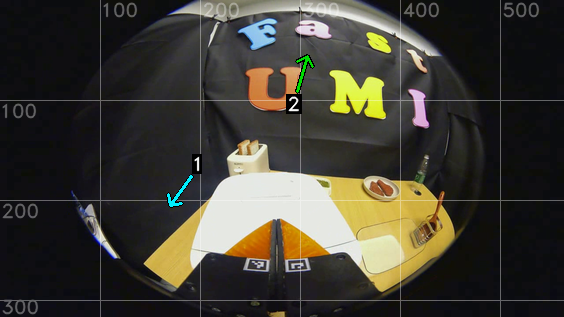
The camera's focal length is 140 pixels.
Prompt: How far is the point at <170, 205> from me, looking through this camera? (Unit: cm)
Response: 57.6 centimeters

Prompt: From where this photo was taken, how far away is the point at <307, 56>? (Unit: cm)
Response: 56.4 centimeters

